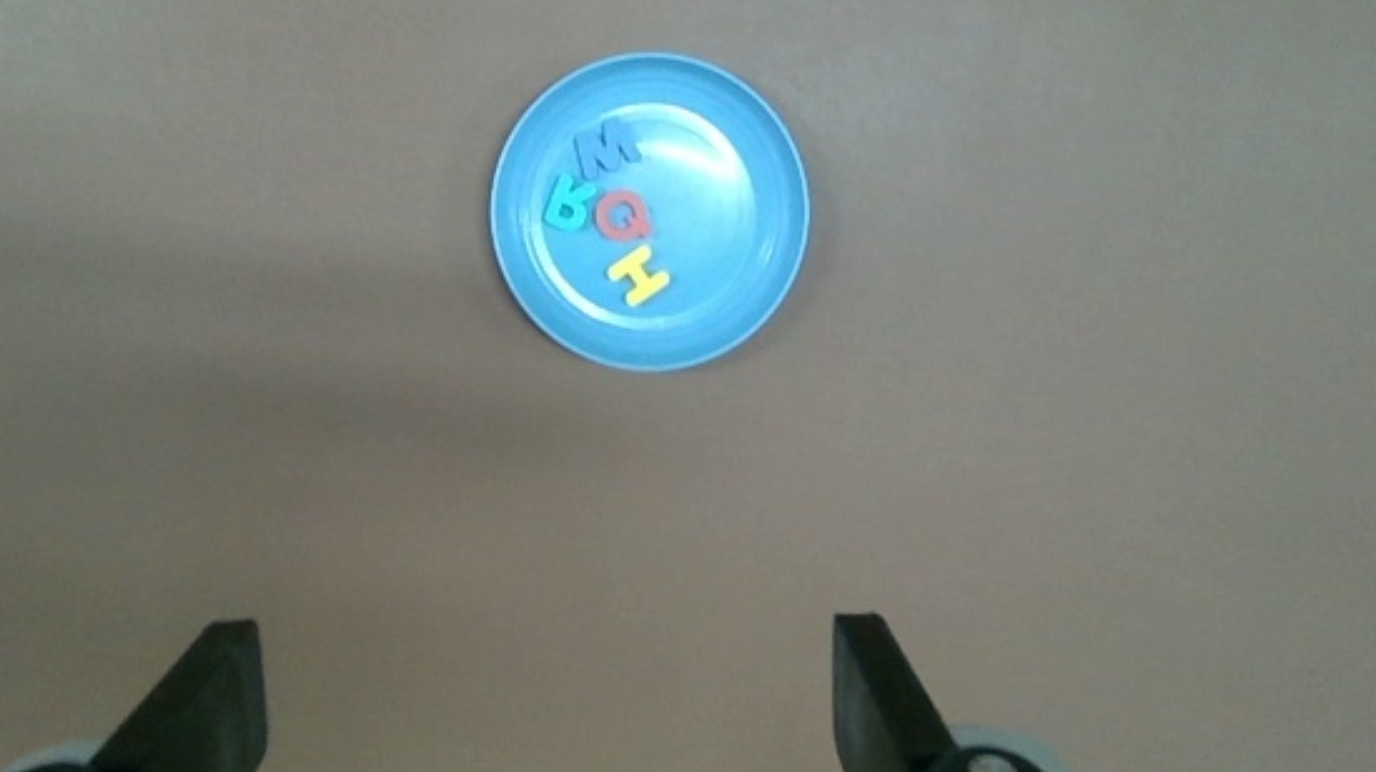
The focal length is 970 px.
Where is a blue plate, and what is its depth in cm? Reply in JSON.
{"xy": [650, 191], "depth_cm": 62.1}
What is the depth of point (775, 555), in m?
0.651
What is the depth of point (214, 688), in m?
0.131
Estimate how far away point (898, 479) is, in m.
0.642
